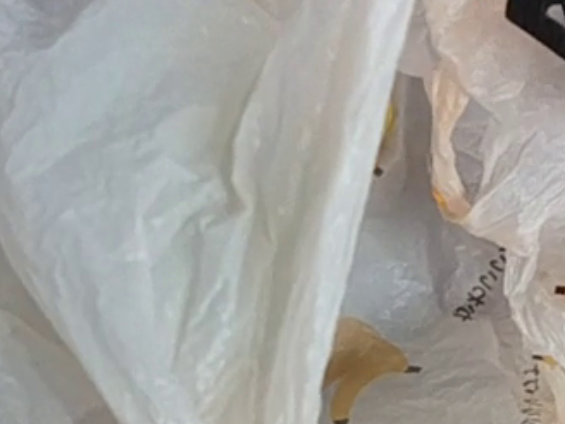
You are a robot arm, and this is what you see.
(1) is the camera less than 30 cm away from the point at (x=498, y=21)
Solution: yes
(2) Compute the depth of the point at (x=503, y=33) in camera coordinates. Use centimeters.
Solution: 19.0 cm, roughly.
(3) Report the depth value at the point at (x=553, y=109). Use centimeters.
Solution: Looks like 19.9 cm.
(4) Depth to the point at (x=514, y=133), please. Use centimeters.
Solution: It's roughly 20.3 cm from the lens.
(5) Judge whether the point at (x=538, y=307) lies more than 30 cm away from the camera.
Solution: no
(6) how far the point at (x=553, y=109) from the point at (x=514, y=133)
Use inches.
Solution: Straight line: 0.7 in.
